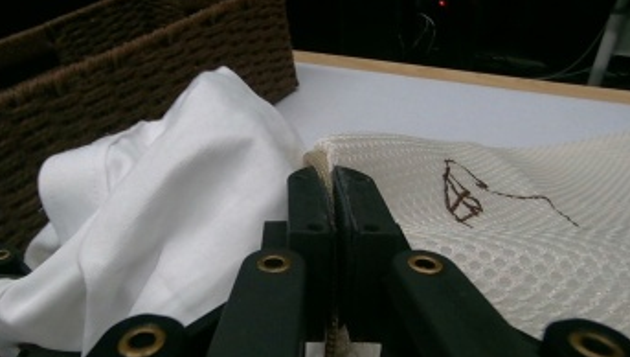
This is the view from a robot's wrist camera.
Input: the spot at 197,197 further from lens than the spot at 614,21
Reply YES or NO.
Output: NO.
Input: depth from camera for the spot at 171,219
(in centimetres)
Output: 12.0 centimeters.
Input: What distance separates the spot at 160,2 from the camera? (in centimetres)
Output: 54.0 centimeters.
